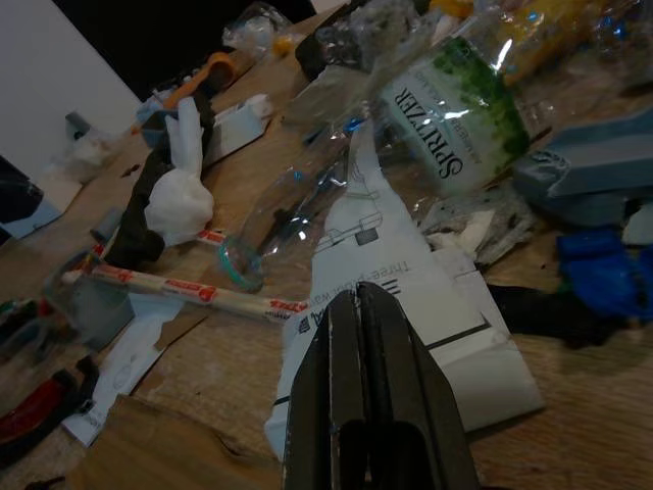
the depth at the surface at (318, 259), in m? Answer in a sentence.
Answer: From the viewpoint of this photo, the surface at (318, 259) is 0.158 m away.
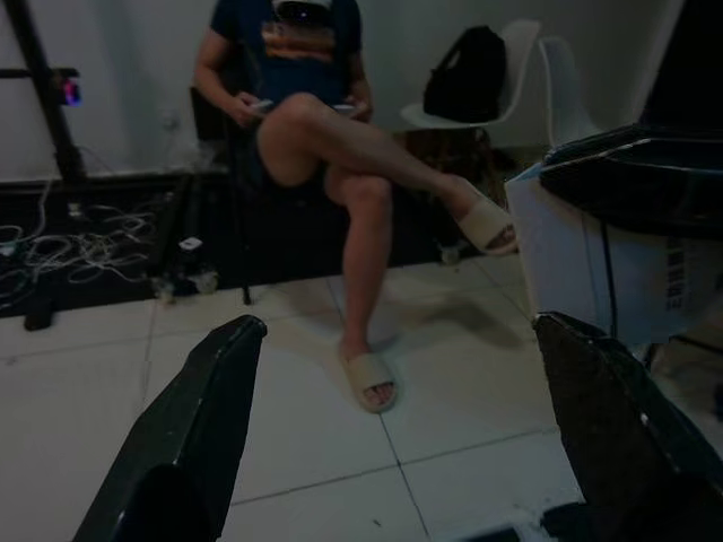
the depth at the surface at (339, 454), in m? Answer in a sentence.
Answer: From the viewpoint of this photo, the surface at (339, 454) is 0.978 m away.
